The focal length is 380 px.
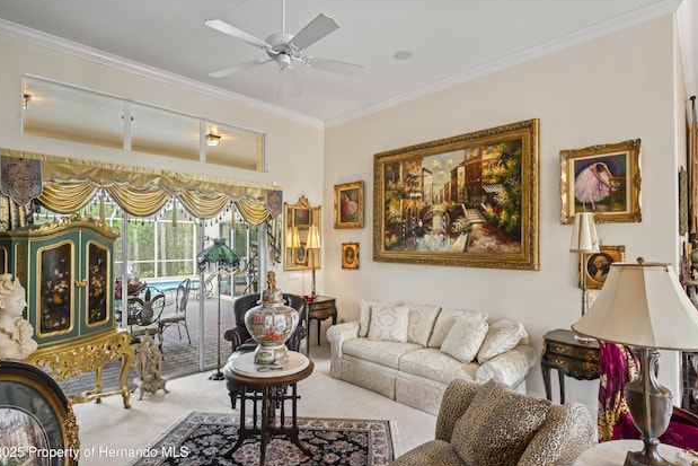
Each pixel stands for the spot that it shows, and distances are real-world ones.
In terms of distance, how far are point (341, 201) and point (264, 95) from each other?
1846 mm

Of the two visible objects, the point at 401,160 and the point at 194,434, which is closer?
the point at 194,434

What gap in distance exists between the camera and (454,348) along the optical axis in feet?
12.3

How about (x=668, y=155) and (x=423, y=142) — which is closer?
(x=668, y=155)

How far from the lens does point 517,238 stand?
3.89m

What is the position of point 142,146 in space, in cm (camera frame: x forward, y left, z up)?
(428, 235, 99)

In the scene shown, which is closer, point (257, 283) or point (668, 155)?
point (668, 155)

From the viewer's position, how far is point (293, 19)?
3.33 m

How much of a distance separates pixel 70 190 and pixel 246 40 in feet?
7.98

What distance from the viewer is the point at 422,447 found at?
6.88ft

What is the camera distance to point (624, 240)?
3.26 metres

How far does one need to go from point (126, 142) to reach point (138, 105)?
0.47 meters

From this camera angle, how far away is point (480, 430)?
6.04ft

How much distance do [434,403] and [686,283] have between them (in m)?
2.95

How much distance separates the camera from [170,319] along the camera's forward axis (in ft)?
14.8

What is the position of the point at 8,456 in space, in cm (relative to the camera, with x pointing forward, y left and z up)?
(151, 137, -90)

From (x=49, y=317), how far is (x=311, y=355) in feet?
10.3

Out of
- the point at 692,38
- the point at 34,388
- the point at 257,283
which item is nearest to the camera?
the point at 34,388

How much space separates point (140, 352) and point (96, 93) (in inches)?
108

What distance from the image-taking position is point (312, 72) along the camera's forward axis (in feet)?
14.1

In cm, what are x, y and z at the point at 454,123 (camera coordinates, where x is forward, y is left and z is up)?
(448, -125, 129)

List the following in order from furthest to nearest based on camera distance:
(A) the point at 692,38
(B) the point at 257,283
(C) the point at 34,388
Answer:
1. (B) the point at 257,283
2. (A) the point at 692,38
3. (C) the point at 34,388

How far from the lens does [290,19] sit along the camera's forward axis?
333cm
